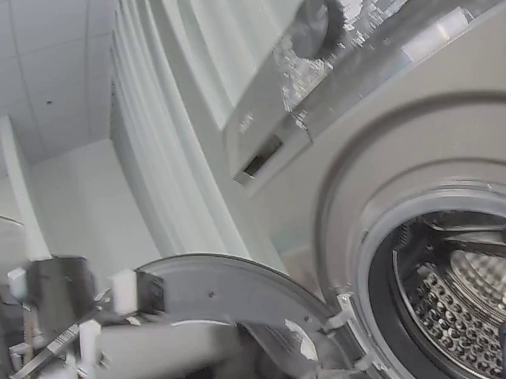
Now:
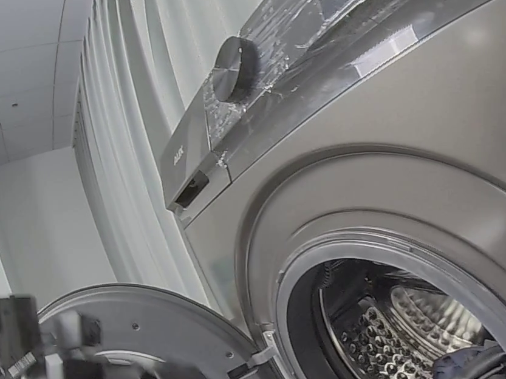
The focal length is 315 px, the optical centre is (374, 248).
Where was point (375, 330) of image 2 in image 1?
[436, 296]
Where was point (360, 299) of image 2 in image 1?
[420, 265]
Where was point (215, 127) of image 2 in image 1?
[292, 88]
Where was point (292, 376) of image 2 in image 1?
[367, 339]
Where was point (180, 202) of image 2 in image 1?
[247, 170]
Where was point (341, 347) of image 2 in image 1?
[412, 310]
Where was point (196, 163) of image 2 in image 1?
[270, 127]
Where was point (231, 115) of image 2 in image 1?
[313, 74]
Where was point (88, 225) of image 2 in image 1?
[133, 212]
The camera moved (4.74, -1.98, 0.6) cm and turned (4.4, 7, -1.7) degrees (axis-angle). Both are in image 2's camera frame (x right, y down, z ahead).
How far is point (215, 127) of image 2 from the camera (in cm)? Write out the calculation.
Match in image 1: (292, 88)
Lens distortion: too large to triangulate
Depth ≈ 29.3 cm
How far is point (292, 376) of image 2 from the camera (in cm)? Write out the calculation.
Match in image 1: (367, 339)
Lens distortion: too large to triangulate
Depth ≈ 41.2 cm
